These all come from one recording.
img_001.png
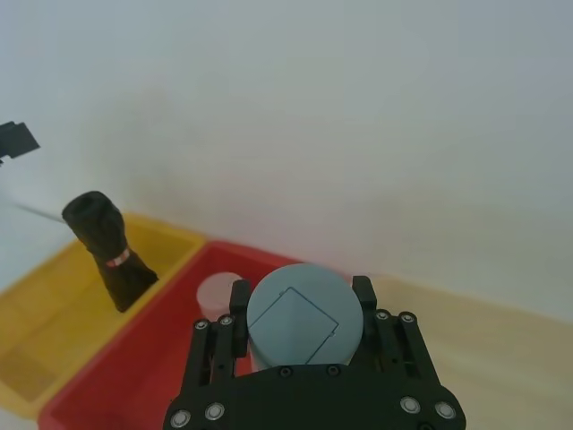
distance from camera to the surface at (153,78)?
The depth is 0.358 m.
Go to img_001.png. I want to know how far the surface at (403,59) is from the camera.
Around 0.244 m.
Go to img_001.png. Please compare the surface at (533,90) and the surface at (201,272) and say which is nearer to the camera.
The closer one is the surface at (533,90).
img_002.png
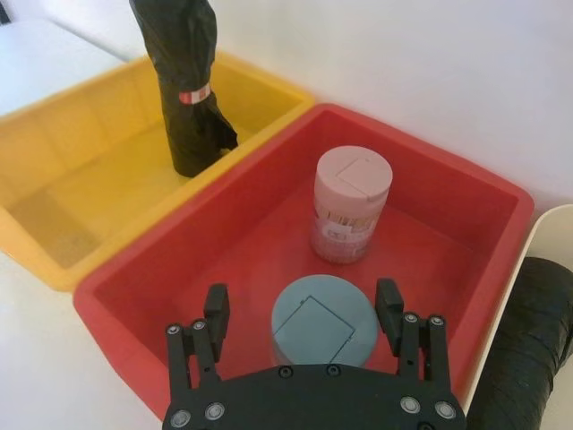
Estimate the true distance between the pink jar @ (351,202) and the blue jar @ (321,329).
0.089 m or so.
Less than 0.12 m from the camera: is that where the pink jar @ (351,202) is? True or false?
False
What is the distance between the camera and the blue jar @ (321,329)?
0.158 m.
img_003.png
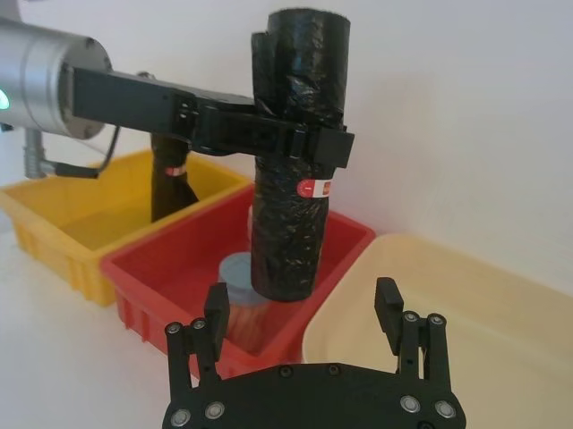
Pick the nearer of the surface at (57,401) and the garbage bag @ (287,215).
the garbage bag @ (287,215)
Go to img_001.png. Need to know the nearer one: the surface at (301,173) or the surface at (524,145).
The nearer one is the surface at (524,145).
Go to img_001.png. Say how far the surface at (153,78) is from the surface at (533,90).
Estimated: 0.330 m.
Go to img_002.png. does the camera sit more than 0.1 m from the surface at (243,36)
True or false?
True
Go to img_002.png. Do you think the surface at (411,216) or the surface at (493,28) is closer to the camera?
The surface at (493,28) sits closer.
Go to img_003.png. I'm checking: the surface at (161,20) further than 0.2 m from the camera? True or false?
True
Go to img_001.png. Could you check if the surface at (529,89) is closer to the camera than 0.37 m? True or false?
True
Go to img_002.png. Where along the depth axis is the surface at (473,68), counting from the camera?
About 0.233 m from the camera.
